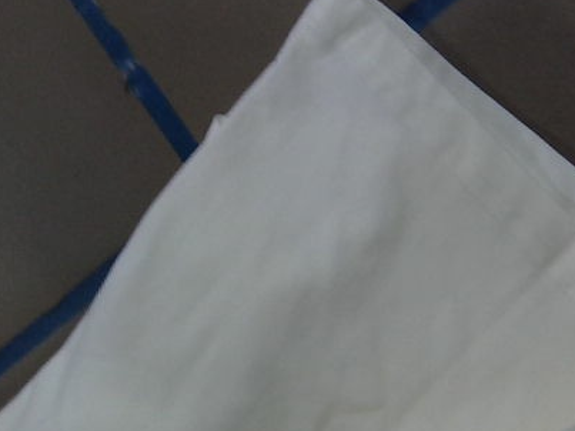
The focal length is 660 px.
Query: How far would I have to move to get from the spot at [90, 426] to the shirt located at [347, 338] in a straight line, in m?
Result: About 0.114m, straight-line.
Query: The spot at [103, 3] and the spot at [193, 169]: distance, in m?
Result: Just about 0.085m.
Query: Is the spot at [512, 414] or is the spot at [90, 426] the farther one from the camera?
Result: The spot at [90, 426] is the more distant one.
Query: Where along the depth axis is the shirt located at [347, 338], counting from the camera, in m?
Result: Estimated at 0.240m.
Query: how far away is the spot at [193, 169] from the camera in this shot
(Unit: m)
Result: The camera is 0.260m from the spot at [193, 169].
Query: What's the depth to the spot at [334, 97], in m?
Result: 0.240m from the camera.
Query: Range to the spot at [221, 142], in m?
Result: Roughly 0.256m from the viewpoint.
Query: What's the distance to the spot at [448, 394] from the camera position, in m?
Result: The depth is 0.227m.
